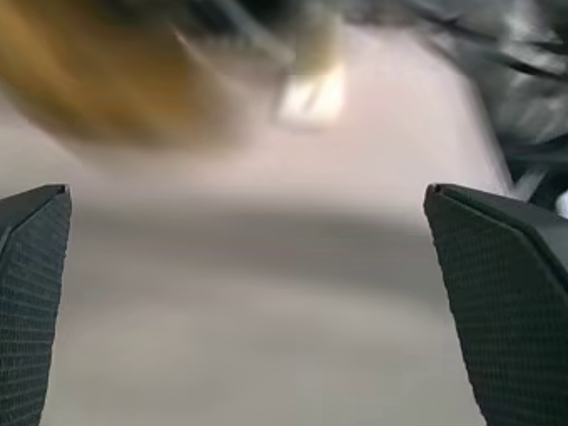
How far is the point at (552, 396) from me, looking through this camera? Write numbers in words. Seven centimetres.
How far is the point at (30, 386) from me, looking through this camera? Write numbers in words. Eight centimetres.
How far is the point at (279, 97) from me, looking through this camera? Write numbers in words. Fifty centimetres.
